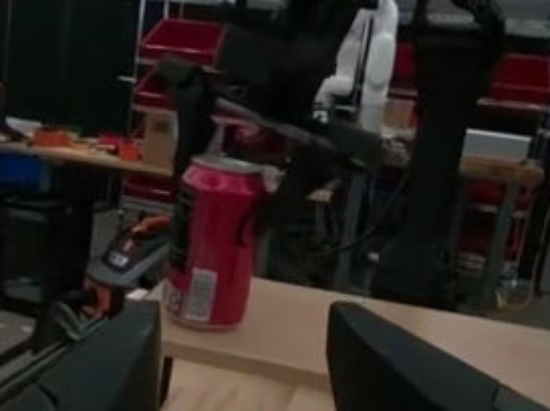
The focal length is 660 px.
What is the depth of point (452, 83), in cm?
67.2
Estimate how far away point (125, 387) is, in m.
0.075
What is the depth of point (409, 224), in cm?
70.1
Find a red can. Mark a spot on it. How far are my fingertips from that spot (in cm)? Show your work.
Where the fingertips would meet: at (250, 335), depth ≈ 11.0 cm
Red can: at (222, 188), depth ≈ 46.2 cm
Ahead = object depth - fingertip depth = 46.2 - 11.0 = 35.2 cm
Right of the fingertips ≈ 1.3 cm
Down from the fingertips ≈ -4.2 cm
Total distance = √(ahead² + right² + down²) = √(35.2² + 1.3² + (-4.2)²) = 35.5 cm
